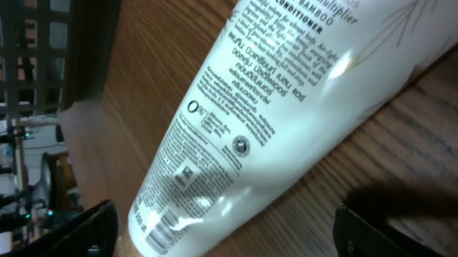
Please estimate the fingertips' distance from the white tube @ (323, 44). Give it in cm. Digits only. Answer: 6.8
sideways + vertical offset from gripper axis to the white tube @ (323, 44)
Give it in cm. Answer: right by 3.0, up by 6.1
